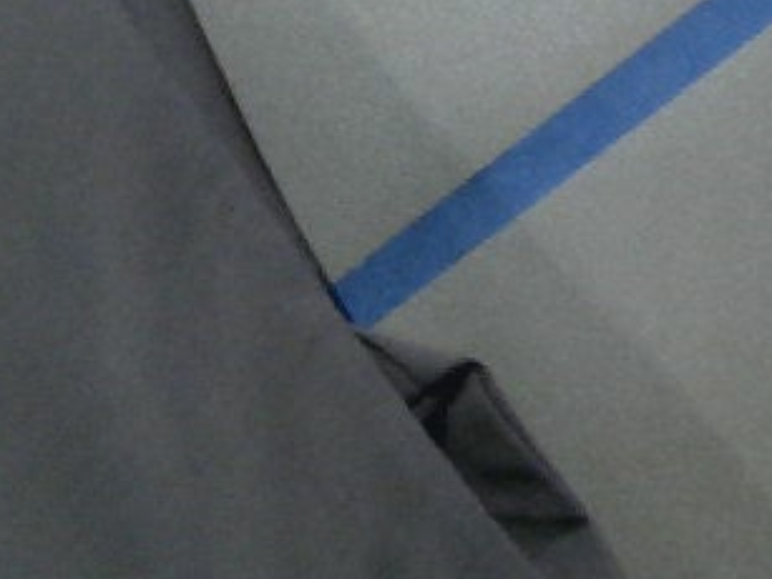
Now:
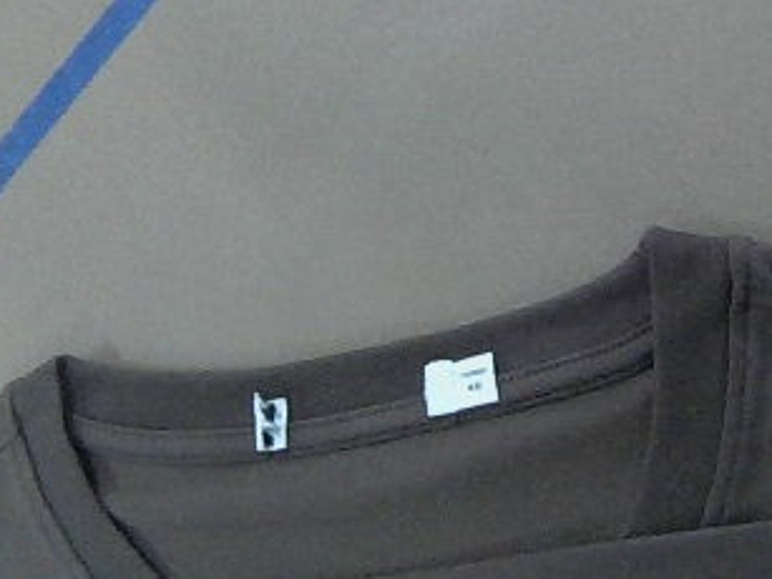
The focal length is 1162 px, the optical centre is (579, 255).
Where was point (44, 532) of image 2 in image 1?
out of view
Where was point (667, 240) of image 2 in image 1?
out of view
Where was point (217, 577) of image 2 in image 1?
out of view
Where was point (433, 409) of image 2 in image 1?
out of view
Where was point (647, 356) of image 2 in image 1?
out of view
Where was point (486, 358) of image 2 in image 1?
out of view
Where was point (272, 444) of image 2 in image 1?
out of view
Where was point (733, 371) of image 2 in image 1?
out of view
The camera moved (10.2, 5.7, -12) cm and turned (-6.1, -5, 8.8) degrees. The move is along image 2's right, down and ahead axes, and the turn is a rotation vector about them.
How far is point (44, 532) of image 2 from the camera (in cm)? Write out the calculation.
Same point in image 1: out of view, so can't triangulate
Depth by eye ≈ 31.8 cm
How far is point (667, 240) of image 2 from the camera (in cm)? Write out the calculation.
Same point in image 1: out of view, so can't triangulate
Depth by eye ≈ 27.3 cm
